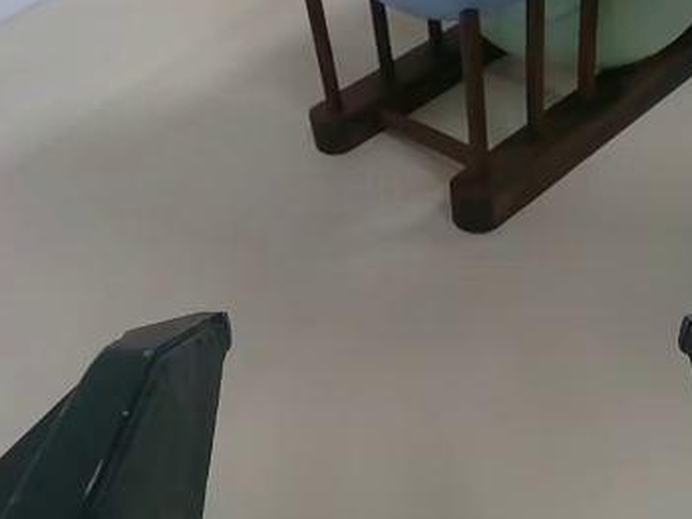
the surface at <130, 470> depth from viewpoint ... 6.8 centimeters
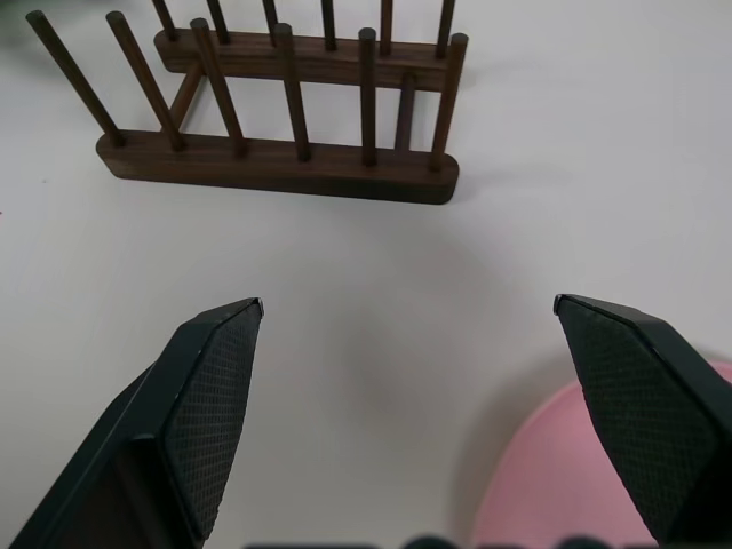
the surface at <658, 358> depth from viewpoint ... 7.0 centimeters
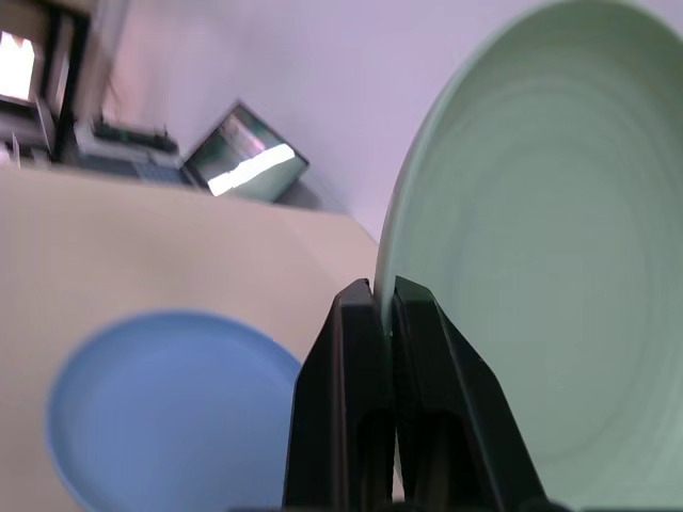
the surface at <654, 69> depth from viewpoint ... 14.0 centimeters
